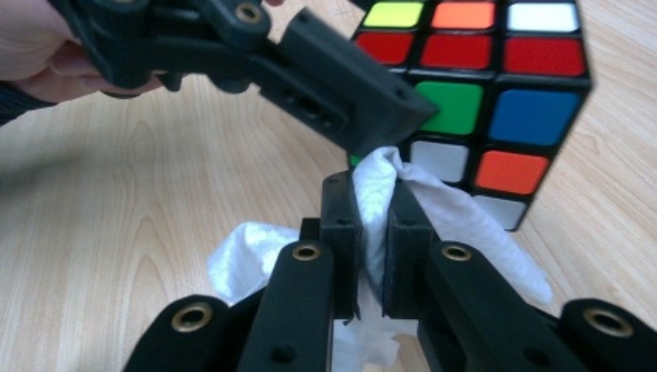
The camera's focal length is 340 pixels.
> how far apart the crumpled white wipe located at (375, 192) and the cube located at (479, 93)
Round it. Answer in a sentence.
Measured in 3D, the distance from the crumpled white wipe located at (375, 192) to the cube located at (479, 93) is 5 cm.
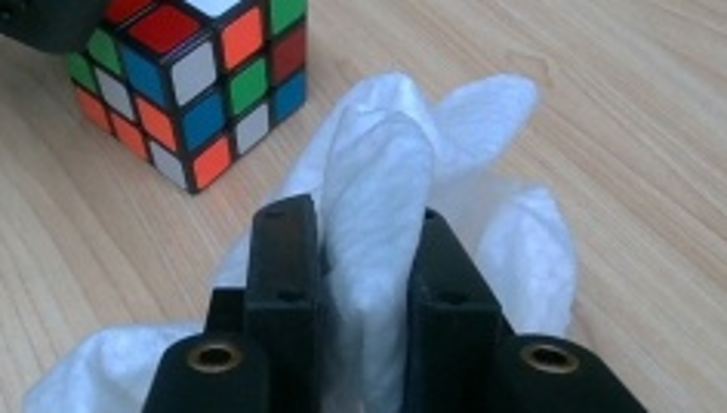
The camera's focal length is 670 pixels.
> how far apart the crumpled white wipe located at (395, 183) and the surface at (657, 81)
Round it. Answer in a sentence.
Measured in 3D, the distance from the crumpled white wipe located at (395, 183) to the surface at (657, 81) is 19 cm.
